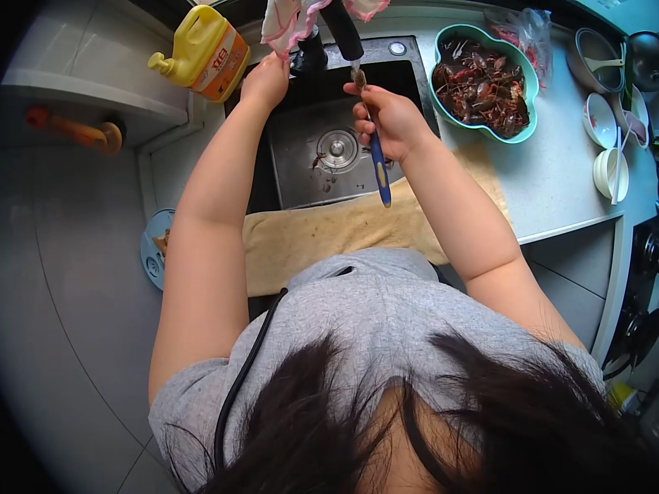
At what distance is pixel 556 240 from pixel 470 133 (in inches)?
84.44

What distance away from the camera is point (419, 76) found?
0.431 m

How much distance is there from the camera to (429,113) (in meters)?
0.451

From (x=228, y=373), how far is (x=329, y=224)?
0.390m

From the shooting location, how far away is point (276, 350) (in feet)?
0.602

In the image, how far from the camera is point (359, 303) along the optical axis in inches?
8.19

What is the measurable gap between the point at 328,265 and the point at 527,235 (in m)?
0.485

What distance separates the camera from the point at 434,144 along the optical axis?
9.73 inches

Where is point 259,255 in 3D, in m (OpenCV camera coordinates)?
(-0.155, 0.020, 0.550)

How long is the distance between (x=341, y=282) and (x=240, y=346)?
0.107m

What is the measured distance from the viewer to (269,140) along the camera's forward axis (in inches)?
26.71

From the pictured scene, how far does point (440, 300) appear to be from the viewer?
204 mm

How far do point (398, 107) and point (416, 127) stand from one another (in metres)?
0.030

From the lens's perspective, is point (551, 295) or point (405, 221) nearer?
point (405, 221)

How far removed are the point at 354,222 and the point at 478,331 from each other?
36.2cm

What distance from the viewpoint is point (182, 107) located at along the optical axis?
444mm

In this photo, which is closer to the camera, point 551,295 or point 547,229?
point 547,229

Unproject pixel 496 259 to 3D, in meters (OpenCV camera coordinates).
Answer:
(0.193, 0.017, 0.251)

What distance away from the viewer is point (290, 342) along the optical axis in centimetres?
19.1

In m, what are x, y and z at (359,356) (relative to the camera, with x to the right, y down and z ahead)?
(0.019, 0.076, 0.164)
